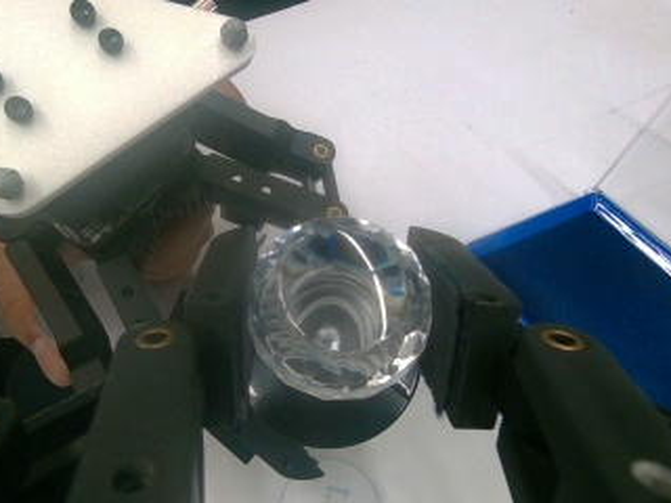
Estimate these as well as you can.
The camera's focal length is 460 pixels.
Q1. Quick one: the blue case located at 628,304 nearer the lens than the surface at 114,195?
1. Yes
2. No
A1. 2.

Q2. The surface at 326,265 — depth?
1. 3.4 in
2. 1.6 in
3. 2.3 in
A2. 1.

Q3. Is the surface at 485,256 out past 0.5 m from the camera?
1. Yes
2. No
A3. 2.

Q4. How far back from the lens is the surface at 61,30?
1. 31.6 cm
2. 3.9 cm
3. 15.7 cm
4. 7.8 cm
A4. 4.

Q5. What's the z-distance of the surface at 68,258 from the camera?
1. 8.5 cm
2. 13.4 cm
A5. 2.

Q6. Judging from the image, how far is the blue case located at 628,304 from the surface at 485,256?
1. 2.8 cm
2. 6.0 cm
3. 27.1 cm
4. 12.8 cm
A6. 2.

